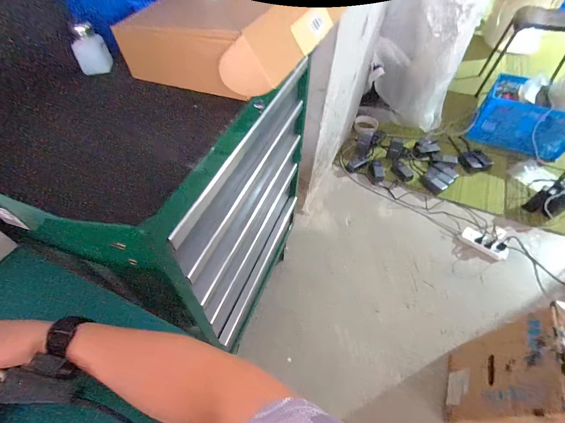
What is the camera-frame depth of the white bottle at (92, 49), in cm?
52.3
